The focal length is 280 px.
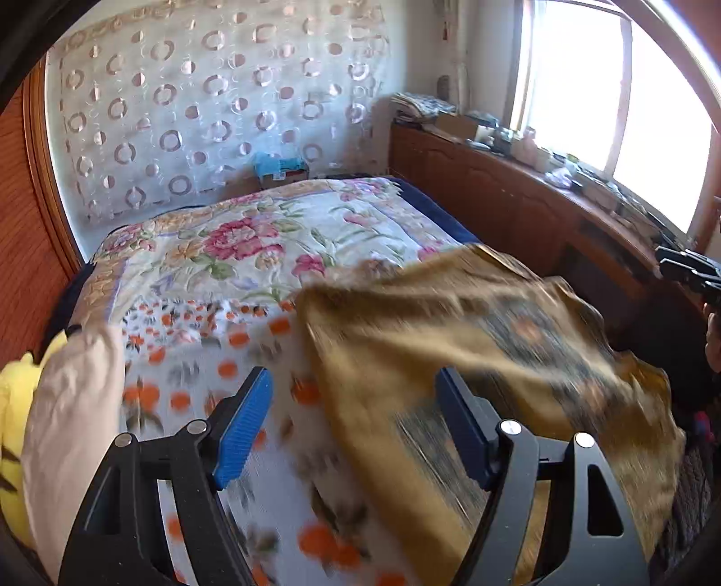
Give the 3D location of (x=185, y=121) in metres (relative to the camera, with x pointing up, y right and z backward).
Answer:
(1.089, -0.998, -1.177)

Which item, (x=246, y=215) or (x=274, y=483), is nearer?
(x=274, y=483)

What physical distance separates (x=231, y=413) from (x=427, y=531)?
13.7 centimetres

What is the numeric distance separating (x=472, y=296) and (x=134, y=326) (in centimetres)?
70.0

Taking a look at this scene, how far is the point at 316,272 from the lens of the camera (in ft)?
2.449

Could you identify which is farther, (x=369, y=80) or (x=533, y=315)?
(x=369, y=80)

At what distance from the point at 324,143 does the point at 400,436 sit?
6.330 feet

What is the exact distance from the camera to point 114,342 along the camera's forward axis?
0.191m

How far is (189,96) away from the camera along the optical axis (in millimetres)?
1080

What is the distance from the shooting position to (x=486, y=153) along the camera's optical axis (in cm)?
125.9

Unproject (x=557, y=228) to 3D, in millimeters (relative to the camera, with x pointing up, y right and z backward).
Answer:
(356, 956, -1022)

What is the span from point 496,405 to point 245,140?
6.162 ft

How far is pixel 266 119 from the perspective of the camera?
56.23 inches

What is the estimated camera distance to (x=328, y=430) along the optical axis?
0.192m

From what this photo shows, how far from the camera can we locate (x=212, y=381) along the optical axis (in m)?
0.211

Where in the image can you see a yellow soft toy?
[18, 383]

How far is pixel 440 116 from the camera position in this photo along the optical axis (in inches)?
56.38

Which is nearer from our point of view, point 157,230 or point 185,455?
point 185,455

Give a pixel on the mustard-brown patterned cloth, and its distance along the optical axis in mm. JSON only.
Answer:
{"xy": [473, 343], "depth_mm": 236}

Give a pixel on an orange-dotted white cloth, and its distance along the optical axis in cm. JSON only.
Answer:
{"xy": [216, 383], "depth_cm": 21.0}
